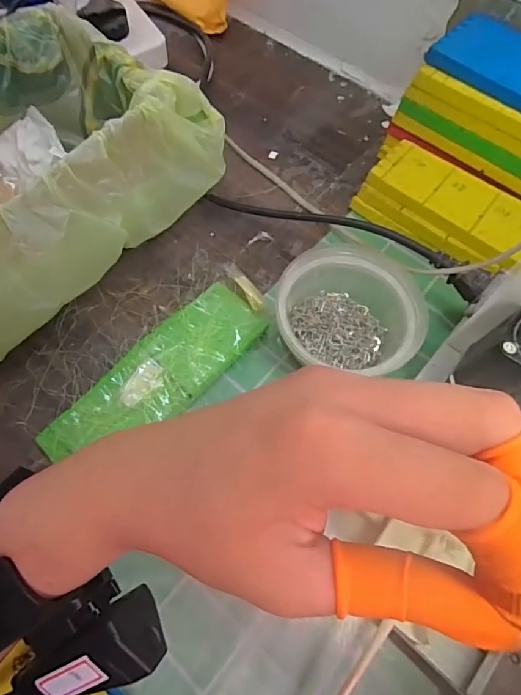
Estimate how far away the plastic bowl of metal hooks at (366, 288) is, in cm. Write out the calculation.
Edges: (274, 309), (427, 309)
Physical span ≈ 11.1 cm
Apparent span = 427 - 274 = 153 px
Focal length ≈ 460 px
Distance = focal length × physical span / apparent span = 460 × 11.1 / 153 = 33.4 cm
